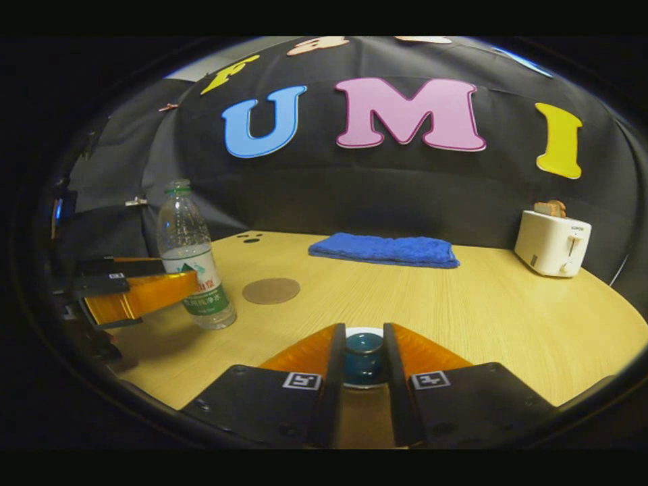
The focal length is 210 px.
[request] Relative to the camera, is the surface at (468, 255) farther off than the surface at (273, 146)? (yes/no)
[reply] no
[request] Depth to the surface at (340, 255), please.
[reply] ~467 mm
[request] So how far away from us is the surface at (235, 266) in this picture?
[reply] ~443 mm
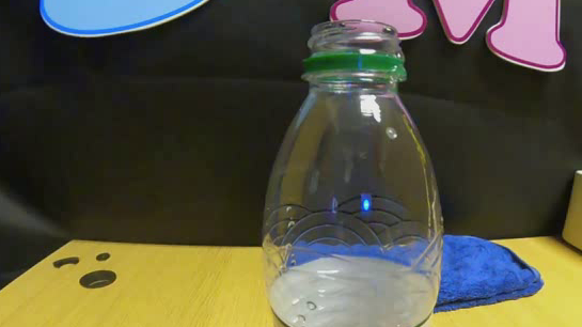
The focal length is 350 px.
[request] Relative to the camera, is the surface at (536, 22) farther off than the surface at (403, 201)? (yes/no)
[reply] yes
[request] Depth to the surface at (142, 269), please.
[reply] ~428 mm
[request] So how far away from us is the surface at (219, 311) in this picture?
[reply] ~341 mm
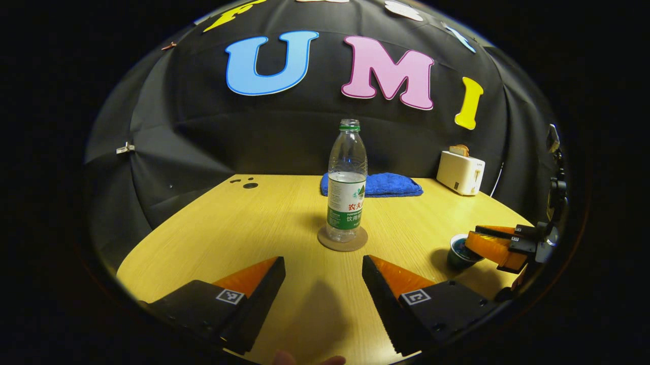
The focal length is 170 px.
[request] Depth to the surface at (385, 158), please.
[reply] ~573 mm
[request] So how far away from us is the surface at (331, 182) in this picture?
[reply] ~251 mm
